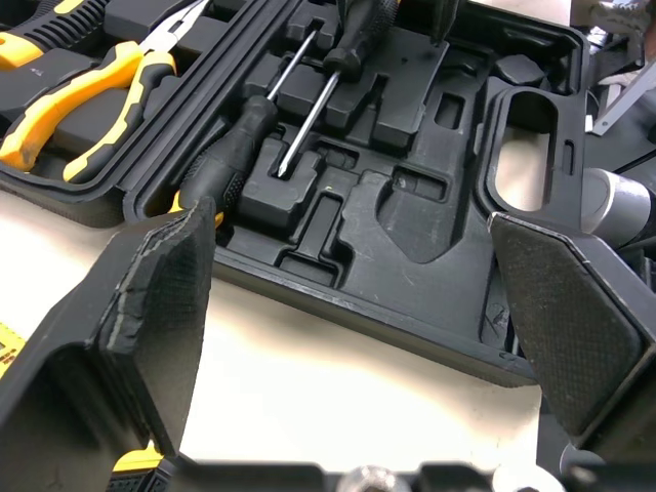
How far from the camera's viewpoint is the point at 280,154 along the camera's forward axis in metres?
0.21

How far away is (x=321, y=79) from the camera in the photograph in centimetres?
23.8

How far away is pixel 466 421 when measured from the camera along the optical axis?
0.521 ft

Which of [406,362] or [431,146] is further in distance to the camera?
[431,146]

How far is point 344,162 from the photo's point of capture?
0.733 feet

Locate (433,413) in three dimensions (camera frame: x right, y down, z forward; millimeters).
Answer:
(42, 67, 160)

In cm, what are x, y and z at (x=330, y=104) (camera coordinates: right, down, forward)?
(0.1, -7.9, 22.5)

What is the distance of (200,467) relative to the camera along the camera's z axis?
46mm

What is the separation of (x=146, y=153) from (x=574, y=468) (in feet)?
0.65

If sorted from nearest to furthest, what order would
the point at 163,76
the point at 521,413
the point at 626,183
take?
the point at 521,413, the point at 163,76, the point at 626,183

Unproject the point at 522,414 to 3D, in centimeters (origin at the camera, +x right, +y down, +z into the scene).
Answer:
(7.8, 6.9, 16.1)

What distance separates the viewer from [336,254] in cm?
18.8

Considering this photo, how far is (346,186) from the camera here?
209 millimetres

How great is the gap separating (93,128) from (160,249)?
0.563 feet

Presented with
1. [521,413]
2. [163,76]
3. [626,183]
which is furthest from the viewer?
[626,183]

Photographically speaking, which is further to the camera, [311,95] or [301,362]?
[311,95]

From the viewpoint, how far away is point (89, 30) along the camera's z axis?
9.48 inches

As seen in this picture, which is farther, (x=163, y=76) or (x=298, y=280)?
(x=163, y=76)

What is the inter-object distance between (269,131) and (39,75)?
4.88 inches

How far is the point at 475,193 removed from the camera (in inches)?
7.97

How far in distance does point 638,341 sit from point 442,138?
18.9cm

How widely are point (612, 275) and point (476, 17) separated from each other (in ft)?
0.84

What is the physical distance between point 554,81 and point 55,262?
305mm
